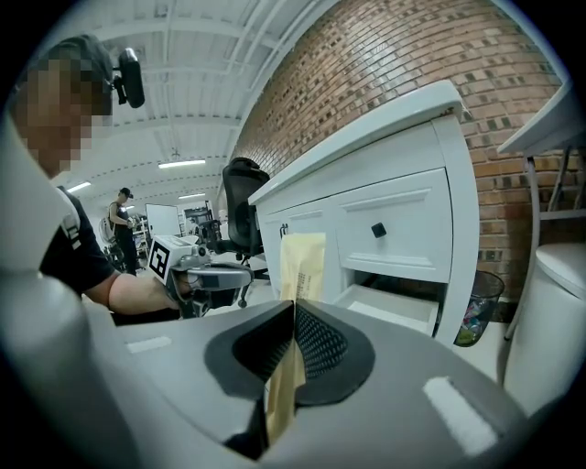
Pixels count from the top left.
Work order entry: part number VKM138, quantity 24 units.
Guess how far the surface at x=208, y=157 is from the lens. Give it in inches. 124.2 inches
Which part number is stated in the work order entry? The part number stated in the work order entry is VKM138.
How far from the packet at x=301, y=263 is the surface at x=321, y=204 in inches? 12.9 inches
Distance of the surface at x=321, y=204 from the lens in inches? 16.6 inches
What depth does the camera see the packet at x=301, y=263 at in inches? 4.9 inches
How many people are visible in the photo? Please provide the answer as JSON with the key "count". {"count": 2}
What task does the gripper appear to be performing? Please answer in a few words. Holding a slim yellowish packet
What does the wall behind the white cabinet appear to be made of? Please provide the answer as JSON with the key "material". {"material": "brick"}
